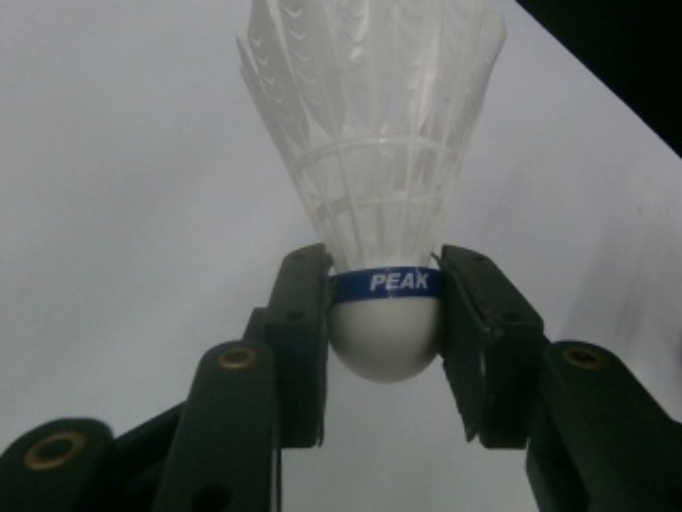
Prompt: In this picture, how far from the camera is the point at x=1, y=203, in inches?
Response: 7.1

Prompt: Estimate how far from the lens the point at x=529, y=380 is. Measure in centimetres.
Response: 7.3

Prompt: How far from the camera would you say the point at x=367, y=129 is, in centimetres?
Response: 7.8

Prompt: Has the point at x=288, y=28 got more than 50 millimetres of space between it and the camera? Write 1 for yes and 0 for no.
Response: 1

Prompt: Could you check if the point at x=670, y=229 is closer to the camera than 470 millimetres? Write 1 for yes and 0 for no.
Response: 1

